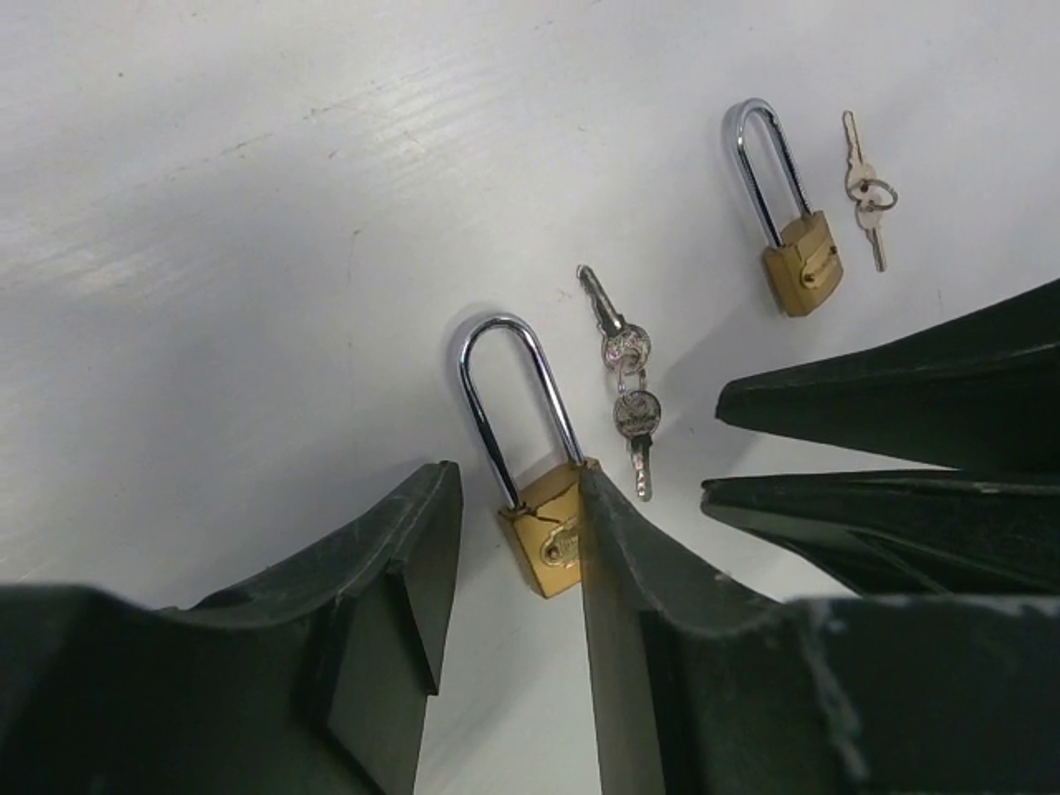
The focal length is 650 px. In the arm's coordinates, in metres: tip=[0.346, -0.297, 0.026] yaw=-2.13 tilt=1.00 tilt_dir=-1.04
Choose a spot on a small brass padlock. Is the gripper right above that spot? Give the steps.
Small brass padlock: at (550, 527)
Where the gripper would land: (483, 466)
Error right in the image ≈ 0.016 m
Error up in the image ≈ -0.017 m
Image right, in the arm's axes = (cos(yaw), sin(yaw)) = (cos(-2.13), sin(-2.13)) = (-0.531, -0.848)
Image up, in the arm's axes = (-sin(yaw), cos(yaw)) = (0.848, -0.531)
Move = error right × image right + error up × image up = 0.016 × (-0.531, -0.848) + (-0.017) × (0.848, -0.531) = (-0.023, -0.005) m
Target = tip + move = (0.346, -0.297) + (-0.023, -0.005) = (0.323, -0.302) m
Length of the move = √((-0.023)² + (-0.005)²) = 0.024 m
Lined up (within 0.02 m)? 0.024 ≥ 0.02, so no
